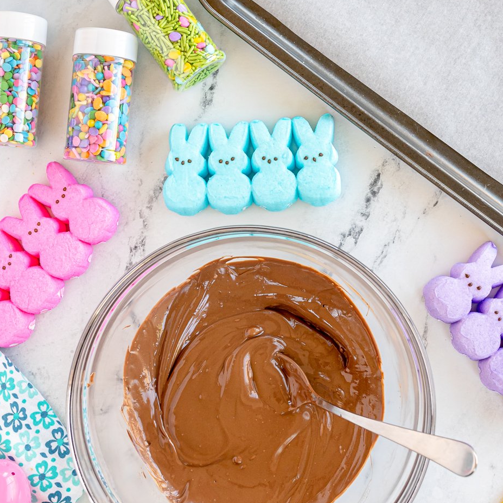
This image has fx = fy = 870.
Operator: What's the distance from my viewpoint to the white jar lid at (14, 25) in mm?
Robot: 598mm.
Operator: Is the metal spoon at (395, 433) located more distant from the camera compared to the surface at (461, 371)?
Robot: No.
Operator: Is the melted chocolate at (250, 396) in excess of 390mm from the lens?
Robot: Yes.
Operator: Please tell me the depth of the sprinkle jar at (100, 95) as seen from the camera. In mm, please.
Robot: 595mm.
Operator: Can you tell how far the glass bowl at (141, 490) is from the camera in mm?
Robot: 592mm.
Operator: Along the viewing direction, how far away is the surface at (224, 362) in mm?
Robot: 571mm.
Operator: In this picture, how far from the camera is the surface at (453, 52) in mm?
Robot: 609mm.
